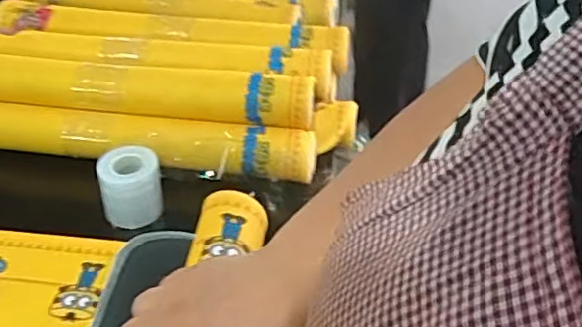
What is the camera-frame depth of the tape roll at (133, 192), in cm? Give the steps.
Edge pixels: (129, 145), (129, 229)
True size across the line of sight ≈ 9.2 cm
Apparent size = 229 − 145 = 84 px
Focal length ≈ 600 px
Distance from the camera = focal length × true size ÷ apparent size = 600 × 9.2 ÷ 84 = 65.7 cm
